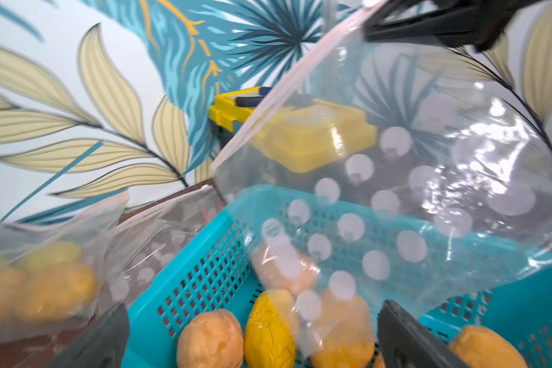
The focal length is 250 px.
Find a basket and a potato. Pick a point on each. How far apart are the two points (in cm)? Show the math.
Basket: at (534, 325), depth ≈ 23.4 cm
Potato: at (210, 347), depth ≈ 22.4 cm
Offset in the image plane ≈ 30.1 cm
Depth offset = 23.4 − 22.4 = 1.0 cm
Straight-line distance = √(offset in the image plane² + depth offset²) = √(30.1² + 1.0²) = 30.1 cm
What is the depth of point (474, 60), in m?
0.544
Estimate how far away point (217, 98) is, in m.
0.583
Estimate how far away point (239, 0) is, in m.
0.605
